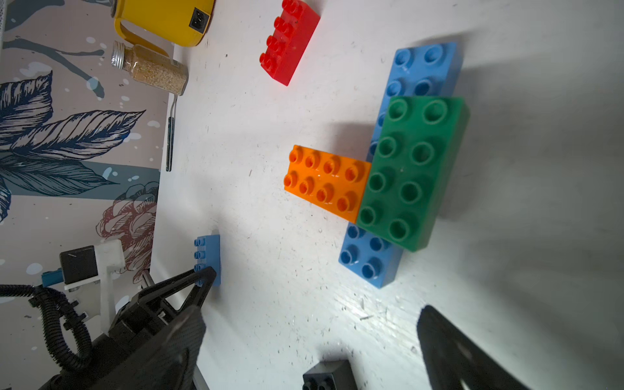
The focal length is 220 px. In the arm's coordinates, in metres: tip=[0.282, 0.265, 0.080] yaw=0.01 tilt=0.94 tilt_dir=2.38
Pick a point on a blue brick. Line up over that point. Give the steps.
Blue brick: at (369, 255)
Spot straight below the gripper: (385, 287)
Gap right in the image ≈ 0.001 m
Gap up in the image ≈ 0.021 m
Image right, in the arm's axes = (cos(yaw), sin(yaw)) = (cos(0.01), sin(0.01)) = (1.000, 0.010)
Image up, in the arm's axes = (-sin(yaw), cos(yaw)) = (-0.010, 1.000)
Move = gap right × image right + gap up × image up = 0.001 × (1.000, 0.010) + 0.021 × (-0.010, 1.000) = (0.001, 0.021) m
Target = tip + move = (0.282, 0.265) + (0.001, 0.021) = (0.283, 0.286) m
Length of the move = √(0.001² + 0.021²) = 0.021 m
Already lined up (within 0.02 m)? 0.021 ≥ 0.02, so no
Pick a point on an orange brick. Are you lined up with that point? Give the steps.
Orange brick: at (326, 177)
Spot straight below the gripper: (385, 287)
Gap right in the image ≈ -0.015 m
Gap up in the image ≈ 0.064 m
Image right, in the arm's axes = (cos(yaw), sin(yaw)) = (cos(0.01), sin(0.01)) = (1.000, 0.010)
Image up, in the arm's axes = (-sin(yaw), cos(yaw)) = (-0.010, 1.000)
Move = gap right × image right + gap up × image up = -0.015 × (1.000, 0.010) + 0.064 × (-0.010, 1.000) = (-0.016, 0.064) m
Target = tip + move = (0.282, 0.265) + (-0.016, 0.064) = (0.266, 0.329) m
Length of the move = √((-0.016)² + 0.064²) = 0.066 m
Lined up (within 0.02 m)? 0.066 ≥ 0.02, so no
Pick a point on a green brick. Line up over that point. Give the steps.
Green brick: at (425, 123)
Spot straight below the gripper: (385, 287)
Gap right in the image ≈ 0.042 m
Gap up in the image ≈ 0.079 m
Image right, in the arm's axes = (cos(yaw), sin(yaw)) = (cos(0.01), sin(0.01)) = (1.000, 0.010)
Image up, in the arm's axes = (-sin(yaw), cos(yaw)) = (-0.010, 1.000)
Move = gap right × image right + gap up × image up = 0.042 × (1.000, 0.010) + 0.079 × (-0.010, 1.000) = (0.041, 0.079) m
Target = tip + move = (0.282, 0.265) + (0.041, 0.079) = (0.323, 0.344) m
Length of the move = √(0.041² + 0.079²) = 0.089 m
Already lined up (within 0.02 m)? 0.089 ≥ 0.02, so no
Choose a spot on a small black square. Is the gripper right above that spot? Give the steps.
Small black square: at (79, 264)
Spot straight below the gripper: (385, 287)
Gap right in the image ≈ -0.260 m
Gap up in the image ≈ -0.002 m
Image right, in the arm's axes = (cos(yaw), sin(yaw)) = (cos(0.01), sin(0.01)) = (1.000, 0.010)
Image up, in the arm's axes = (-sin(yaw), cos(yaw)) = (-0.010, 1.000)
Move = gap right × image right + gap up × image up = -0.260 × (1.000, 0.010) + (-0.002) × (-0.010, 1.000) = (-0.260, -0.005) m
Target = tip + move = (0.282, 0.265) + (-0.260, -0.005) = (0.022, 0.260) m
Length of the move = √((-0.260)² + (-0.005)²) = 0.260 m
Lined up (within 0.02 m)? 0.260 ≥ 0.02, so no
